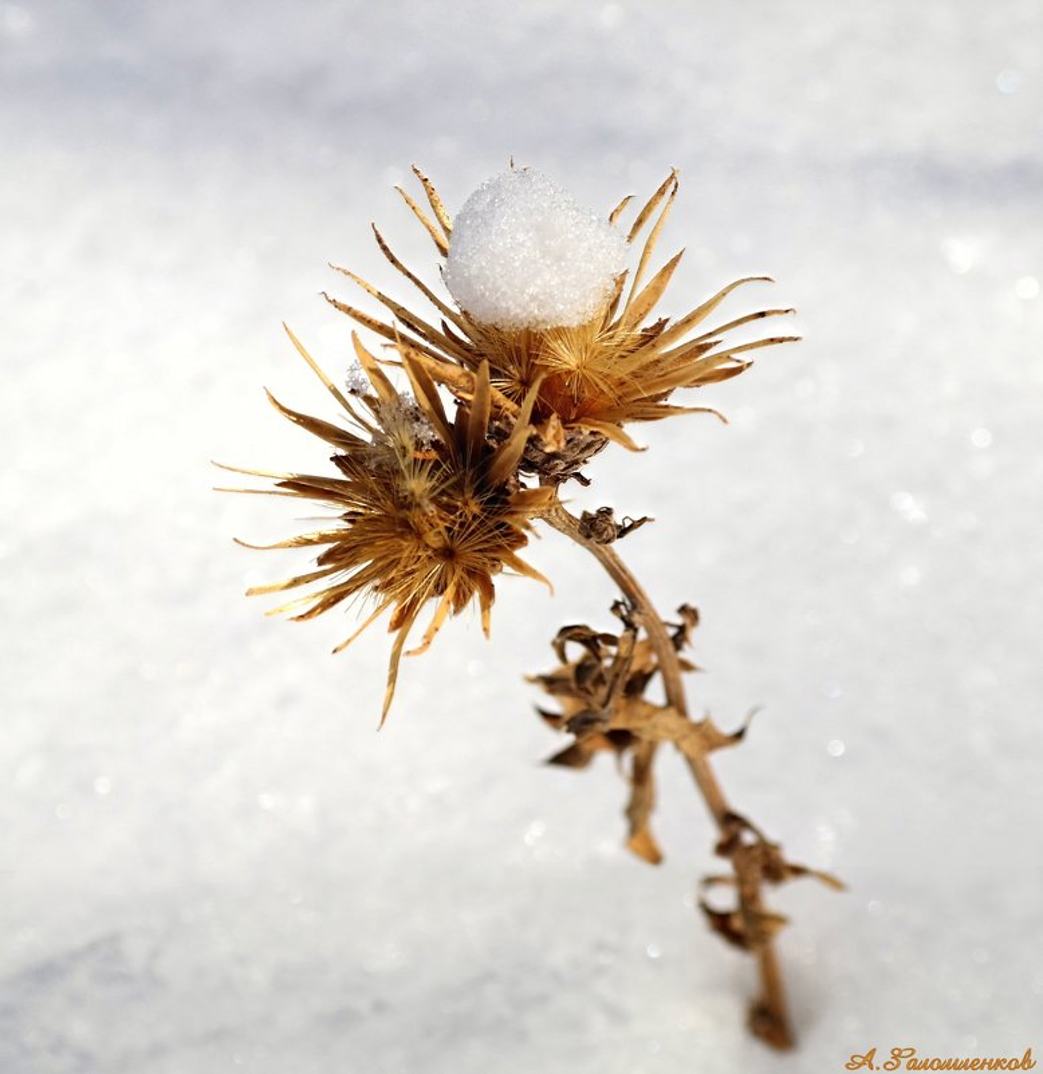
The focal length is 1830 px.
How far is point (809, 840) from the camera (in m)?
0.249
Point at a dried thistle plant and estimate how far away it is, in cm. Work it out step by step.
Location: (510, 473)
Edge pixels: (416, 172), (771, 1043)
Size in pixels = √((771 - 416)² + (1043 - 172)²) = 941 px
Physical size ≈ 7.7 cm
Distance = focal length · physical size / size in pixels = 1830 · 7.7 / 941 = 15.0 cm
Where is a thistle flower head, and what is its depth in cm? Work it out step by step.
Location: (561, 314)
Edge pixels: (380, 246), (733, 374)
Size in pixels = √((733 - 380)² + (374 - 246)²) = 375 px
Physical size ≈ 3.1 cm
Distance = focal length · physical size / size in pixels = 1830 · 3.1 / 375 = 15.1 cm
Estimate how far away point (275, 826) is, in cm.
24.6
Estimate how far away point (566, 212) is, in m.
0.151
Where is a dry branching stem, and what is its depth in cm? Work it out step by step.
Location: (709, 790)
Edge pixels: (557, 504), (790, 1043)
Size in pixels = √((790 - 557)² + (1043 - 504)²) = 587 px
Physical size ≈ 6.3 cm
Distance = focal length · physical size / size in pixels = 1830 · 6.3 / 587 = 19.6 cm
